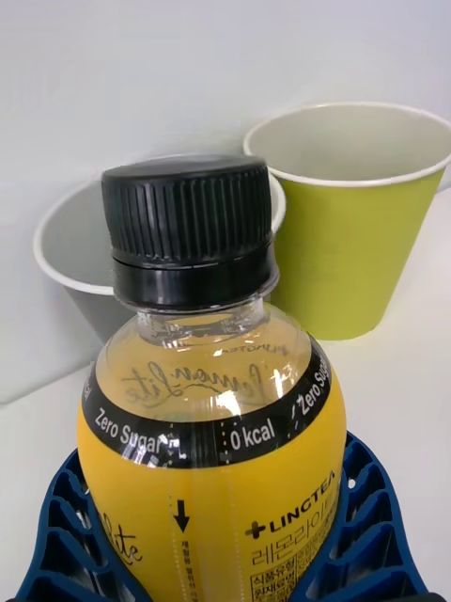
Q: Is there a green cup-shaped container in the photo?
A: Yes, there is.
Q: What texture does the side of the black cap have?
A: The side of the cap has fine vertical ridges.
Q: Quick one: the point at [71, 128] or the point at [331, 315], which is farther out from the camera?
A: the point at [331, 315]
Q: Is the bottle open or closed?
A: The bottle is closed with its cap on.
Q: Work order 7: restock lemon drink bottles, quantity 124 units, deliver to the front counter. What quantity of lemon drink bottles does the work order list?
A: 124 units
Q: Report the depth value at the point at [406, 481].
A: approx. 0.343 m
